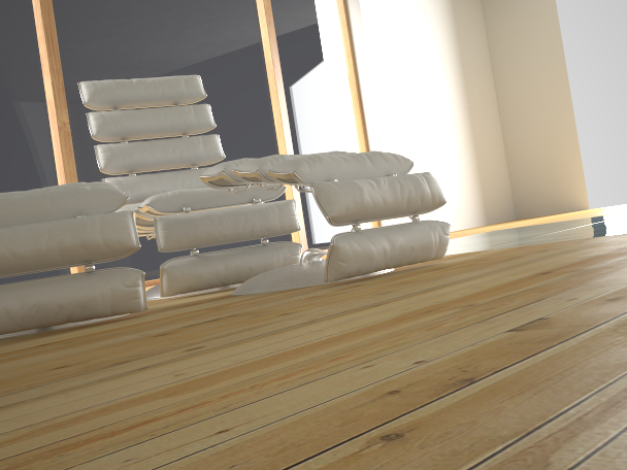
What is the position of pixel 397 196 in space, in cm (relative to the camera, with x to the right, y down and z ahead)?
(26, -12, 277)

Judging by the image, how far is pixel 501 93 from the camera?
8.71 m

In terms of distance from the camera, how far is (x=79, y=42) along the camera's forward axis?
5.12 m

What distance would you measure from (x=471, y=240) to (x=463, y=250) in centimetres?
110

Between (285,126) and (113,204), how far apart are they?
385 cm

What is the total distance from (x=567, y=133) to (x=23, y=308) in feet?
22.2

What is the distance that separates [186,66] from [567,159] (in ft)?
13.5

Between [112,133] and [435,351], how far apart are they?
3.09 metres

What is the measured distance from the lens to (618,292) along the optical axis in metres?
1.37

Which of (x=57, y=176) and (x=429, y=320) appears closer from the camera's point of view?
(x=429, y=320)

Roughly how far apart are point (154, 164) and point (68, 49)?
1.49 metres

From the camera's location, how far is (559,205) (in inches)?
333

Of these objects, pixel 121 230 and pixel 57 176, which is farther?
pixel 57 176

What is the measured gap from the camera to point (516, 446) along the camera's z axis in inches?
23.3

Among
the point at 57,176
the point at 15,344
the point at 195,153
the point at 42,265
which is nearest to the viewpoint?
the point at 15,344

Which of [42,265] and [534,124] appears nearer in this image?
[42,265]

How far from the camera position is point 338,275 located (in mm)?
2609

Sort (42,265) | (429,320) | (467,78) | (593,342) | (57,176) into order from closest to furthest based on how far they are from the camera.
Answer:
(593,342) → (429,320) → (42,265) → (57,176) → (467,78)

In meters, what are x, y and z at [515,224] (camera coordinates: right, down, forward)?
(1.54, -0.08, 6.97)

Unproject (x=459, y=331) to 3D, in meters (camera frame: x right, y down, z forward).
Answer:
(0.19, 0.13, 1.21)

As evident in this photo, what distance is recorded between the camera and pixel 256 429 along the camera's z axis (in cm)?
78

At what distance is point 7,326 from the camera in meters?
2.45

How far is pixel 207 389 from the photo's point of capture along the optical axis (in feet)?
3.42
